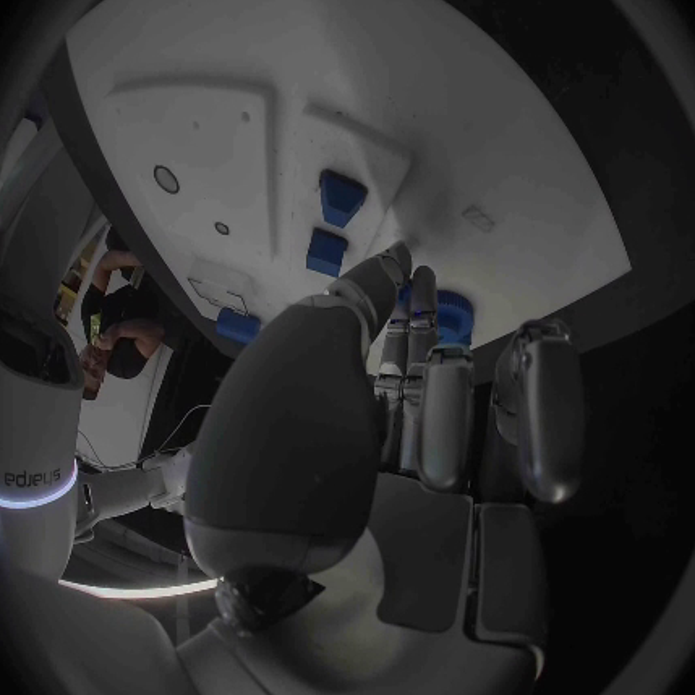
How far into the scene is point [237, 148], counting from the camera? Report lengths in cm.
It's 8.5 cm away.
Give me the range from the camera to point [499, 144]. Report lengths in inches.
I'd say 2.5 in.
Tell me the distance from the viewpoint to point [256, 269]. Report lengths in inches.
It's roughly 7.6 in from the lens.
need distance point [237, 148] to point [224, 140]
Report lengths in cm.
approx 0.8 cm
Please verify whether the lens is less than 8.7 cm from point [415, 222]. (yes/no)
No.
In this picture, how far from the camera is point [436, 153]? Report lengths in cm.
Point [436, 153] sits about 7.9 cm away.
